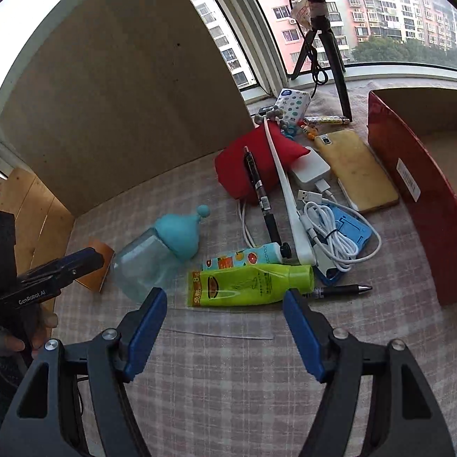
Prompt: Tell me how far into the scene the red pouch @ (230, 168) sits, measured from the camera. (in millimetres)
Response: 284

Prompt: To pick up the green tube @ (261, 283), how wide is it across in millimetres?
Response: 41

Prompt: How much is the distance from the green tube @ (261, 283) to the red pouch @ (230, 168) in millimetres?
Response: 158

